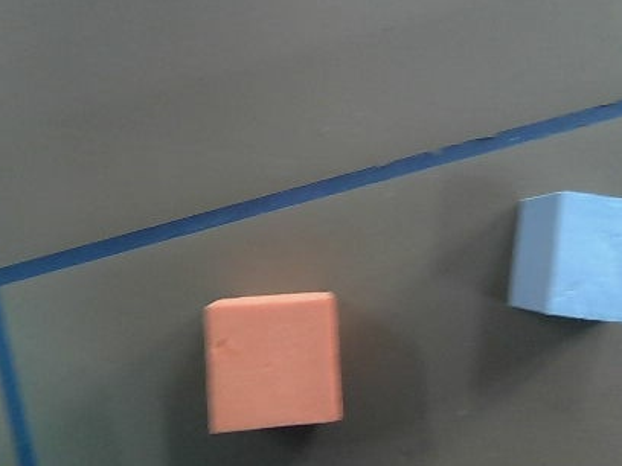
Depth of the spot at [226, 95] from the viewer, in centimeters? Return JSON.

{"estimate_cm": 41.1}

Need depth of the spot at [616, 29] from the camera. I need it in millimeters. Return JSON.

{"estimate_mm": 420}

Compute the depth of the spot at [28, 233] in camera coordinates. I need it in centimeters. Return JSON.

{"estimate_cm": 40.6}

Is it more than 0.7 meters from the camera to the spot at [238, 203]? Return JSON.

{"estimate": false}

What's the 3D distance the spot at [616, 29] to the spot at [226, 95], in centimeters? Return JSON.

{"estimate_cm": 23.5}

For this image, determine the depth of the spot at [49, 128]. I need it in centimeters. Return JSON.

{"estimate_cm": 40.7}

